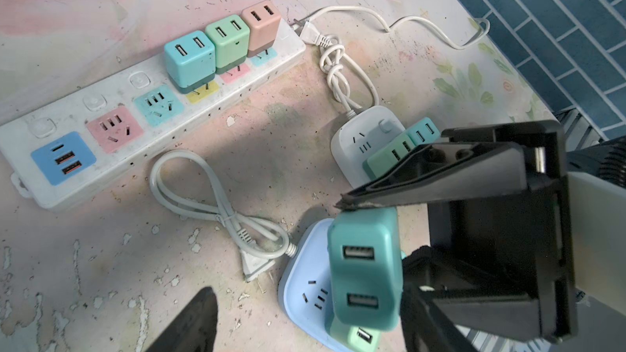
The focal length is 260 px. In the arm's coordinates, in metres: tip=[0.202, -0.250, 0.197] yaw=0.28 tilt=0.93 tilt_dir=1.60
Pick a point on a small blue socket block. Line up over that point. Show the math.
Small blue socket block: at (299, 277)
Where the gripper would land: (248, 274)
Error right in the picture: about 0.045 m
Error up in the picture: about -0.003 m
Picture right, in the arm's axes = (cos(yaw), sin(yaw)) = (cos(0.28), sin(0.28)) = (0.961, 0.276)
Picture up, in the arm's axes = (-sin(yaw), cos(yaw)) = (-0.276, 0.961)
Move = error right * picture right + error up * picture up = 0.045 * (0.961, 0.276) + (-0.003) * (-0.276, 0.961) = (0.044, 0.010) m
Goal = tip + move = (0.202, -0.250) + (0.044, 0.010) = (0.246, -0.240) m
Distance to move = sqrt(0.044^2 + 0.010^2) = 0.045 m
Already lined up (within 0.02 m)? 0.045 >= 0.02, so no
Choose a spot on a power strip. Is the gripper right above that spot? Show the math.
Power strip: at (14, 147)
Where the gripper would land: (248, 274)
Error right in the picture: about -0.197 m
Error up in the picture: about 0.089 m
Picture right, in the arm's axes = (cos(yaw), sin(yaw)) = (cos(0.28), sin(0.28)) = (0.961, 0.276)
Picture up, in the arm's axes = (-sin(yaw), cos(yaw)) = (-0.276, 0.961)
Move = error right * picture right + error up * picture up = -0.197 * (0.961, 0.276) + 0.089 * (-0.276, 0.961) = (-0.214, 0.031) m
Goal = tip + move = (0.202, -0.250) + (-0.214, 0.031) = (-0.012, -0.219) m
Distance to move = sqrt((-0.214)^2 + 0.031^2) = 0.216 m
Lined up (within 0.02 m)? 0.216 >= 0.02, so no
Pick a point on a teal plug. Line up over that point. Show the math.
Teal plug: at (365, 266)
Where the gripper would land: (248, 274)
Error right in the picture: about 0.025 m
Error up in the picture: about 0.006 m
Picture right, in the arm's axes = (cos(yaw), sin(yaw)) = (cos(0.28), sin(0.28)) = (0.961, 0.276)
Picture up, in the arm's axes = (-sin(yaw), cos(yaw)) = (-0.276, 0.961)
Move = error right * picture right + error up * picture up = 0.025 * (0.961, 0.276) + 0.006 * (-0.276, 0.961) = (0.022, 0.013) m
Goal = tip + move = (0.202, -0.250) + (0.022, 0.013) = (0.224, -0.237) m
Distance to move = sqrt(0.022^2 + 0.013^2) = 0.026 m
Already lined up (within 0.02 m)? 0.026 >= 0.02, so no
